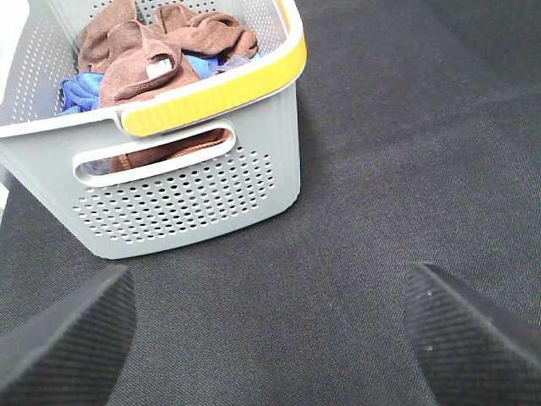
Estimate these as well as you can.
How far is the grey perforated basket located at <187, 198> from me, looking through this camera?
14.4 in from the camera.
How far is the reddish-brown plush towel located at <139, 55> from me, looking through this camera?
19.4 in from the camera.
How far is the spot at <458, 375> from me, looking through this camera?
3.7 in from the camera.
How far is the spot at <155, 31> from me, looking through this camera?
21.9 in from the camera.
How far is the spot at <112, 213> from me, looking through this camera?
14.2 in from the camera.
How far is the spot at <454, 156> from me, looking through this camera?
18.0 in from the camera.
